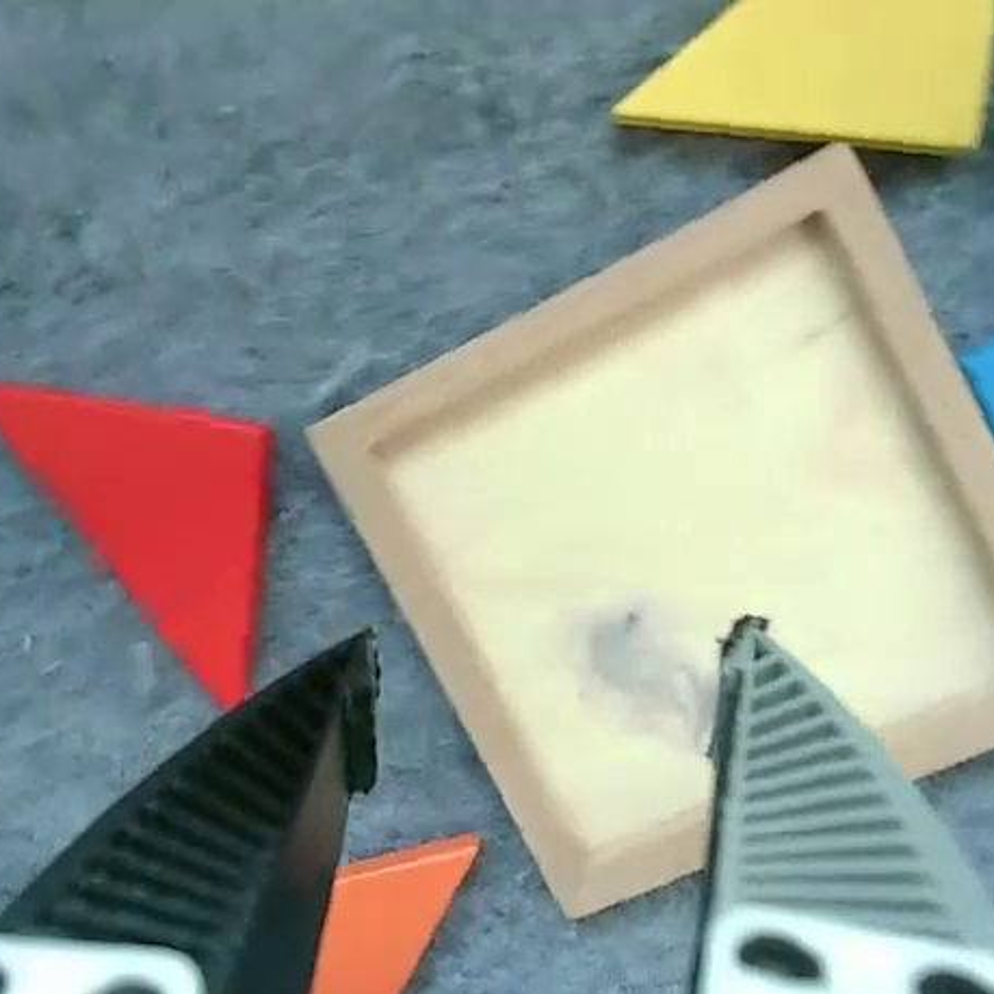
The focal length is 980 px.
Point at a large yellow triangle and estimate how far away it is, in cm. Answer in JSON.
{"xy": [882, 74], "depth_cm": 18.4}
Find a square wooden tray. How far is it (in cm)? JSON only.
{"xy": [733, 427], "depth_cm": 20.2}
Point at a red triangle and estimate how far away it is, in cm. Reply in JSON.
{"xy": [161, 486], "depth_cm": 20.9}
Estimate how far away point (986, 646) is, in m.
0.203
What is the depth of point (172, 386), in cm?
21.4
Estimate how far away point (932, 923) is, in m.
0.078
